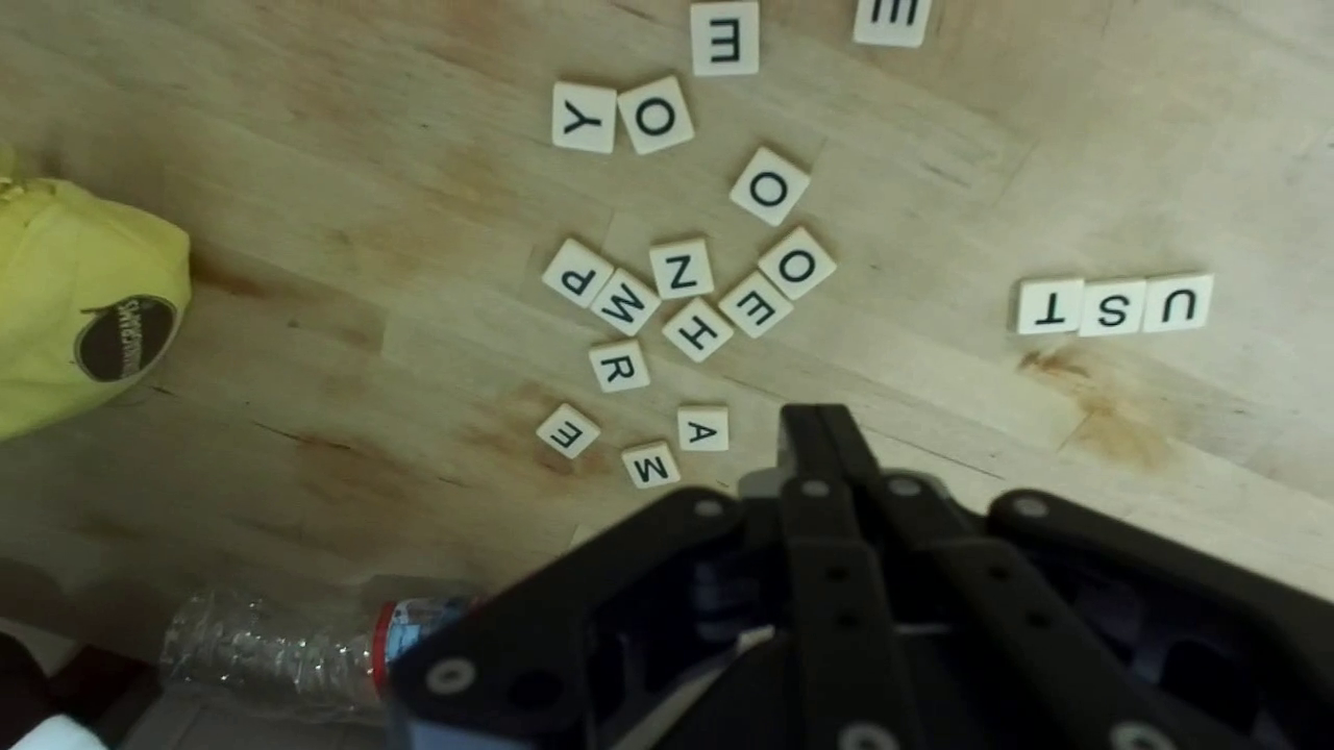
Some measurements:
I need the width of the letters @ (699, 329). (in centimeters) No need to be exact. 2 cm
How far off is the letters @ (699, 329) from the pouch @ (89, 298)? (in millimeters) 191 mm
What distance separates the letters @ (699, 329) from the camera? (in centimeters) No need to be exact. 26 cm
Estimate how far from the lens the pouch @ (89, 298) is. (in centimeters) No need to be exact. 23 cm
